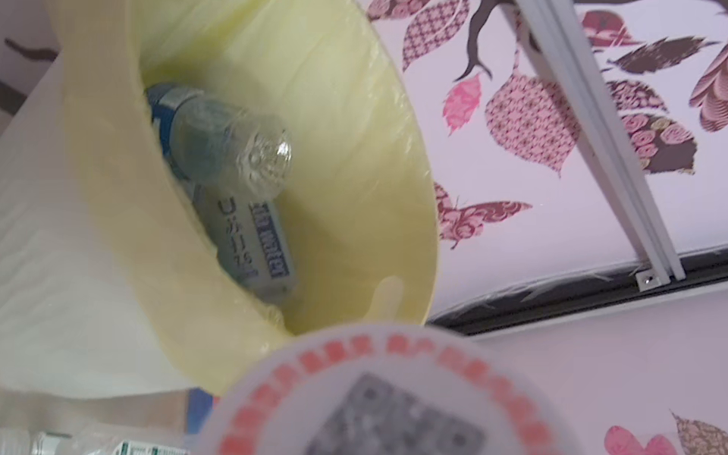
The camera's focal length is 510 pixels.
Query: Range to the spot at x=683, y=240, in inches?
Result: Roughly 27.7 in from the viewpoint.
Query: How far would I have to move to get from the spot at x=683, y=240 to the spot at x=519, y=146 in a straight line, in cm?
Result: About 31.1 cm.
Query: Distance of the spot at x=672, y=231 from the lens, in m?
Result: Around 0.687 m.
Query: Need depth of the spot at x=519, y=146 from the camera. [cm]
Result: 58.0 cm from the camera.
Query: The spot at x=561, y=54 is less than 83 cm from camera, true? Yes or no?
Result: Yes.
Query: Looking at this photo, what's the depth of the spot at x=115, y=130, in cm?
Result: Maybe 21.1 cm.
